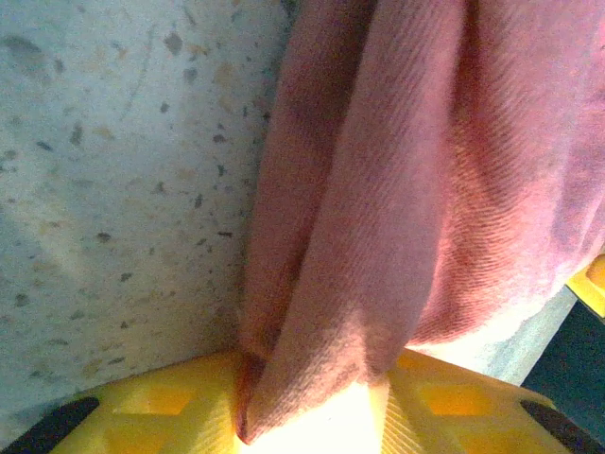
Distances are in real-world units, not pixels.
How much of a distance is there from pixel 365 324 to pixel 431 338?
1.62 inches

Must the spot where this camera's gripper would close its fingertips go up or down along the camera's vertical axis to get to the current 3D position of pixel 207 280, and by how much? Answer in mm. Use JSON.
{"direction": "up", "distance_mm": 24}

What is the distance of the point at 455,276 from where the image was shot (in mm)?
92

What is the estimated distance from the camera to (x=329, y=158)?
63mm

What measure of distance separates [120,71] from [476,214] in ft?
0.238

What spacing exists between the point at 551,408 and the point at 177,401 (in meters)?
0.067

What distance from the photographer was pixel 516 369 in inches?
18.00

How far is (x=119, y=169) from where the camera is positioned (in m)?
0.052

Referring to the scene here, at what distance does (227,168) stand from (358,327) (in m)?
0.039

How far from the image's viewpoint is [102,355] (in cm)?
6.4

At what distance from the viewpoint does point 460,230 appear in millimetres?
84

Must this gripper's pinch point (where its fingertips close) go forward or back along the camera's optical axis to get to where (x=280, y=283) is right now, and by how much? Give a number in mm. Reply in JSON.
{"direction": "back", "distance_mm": 22}

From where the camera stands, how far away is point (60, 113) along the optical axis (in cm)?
4.5

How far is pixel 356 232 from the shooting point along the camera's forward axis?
0.064 meters

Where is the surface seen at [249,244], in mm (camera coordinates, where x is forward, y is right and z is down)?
(72, -10, 4)

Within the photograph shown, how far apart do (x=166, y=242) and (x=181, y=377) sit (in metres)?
0.028

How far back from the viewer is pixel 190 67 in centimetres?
5.2

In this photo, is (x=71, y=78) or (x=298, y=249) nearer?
(x=71, y=78)

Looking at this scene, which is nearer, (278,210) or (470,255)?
(278,210)

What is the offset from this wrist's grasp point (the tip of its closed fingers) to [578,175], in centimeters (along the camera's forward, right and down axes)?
(2.2, 8.6, -5.0)

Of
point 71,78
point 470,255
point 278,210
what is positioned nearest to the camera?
point 71,78

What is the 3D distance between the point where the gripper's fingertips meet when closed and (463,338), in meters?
0.044

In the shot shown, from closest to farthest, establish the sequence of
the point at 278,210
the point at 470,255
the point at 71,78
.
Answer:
the point at 71,78
the point at 278,210
the point at 470,255

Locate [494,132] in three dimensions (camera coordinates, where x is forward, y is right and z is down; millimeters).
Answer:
(70, 37, -18)

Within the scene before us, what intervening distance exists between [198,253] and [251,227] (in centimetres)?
1.1

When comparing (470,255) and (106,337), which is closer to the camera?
(106,337)

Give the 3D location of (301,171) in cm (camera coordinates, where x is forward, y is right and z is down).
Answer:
(6.4, 0.0, -0.9)
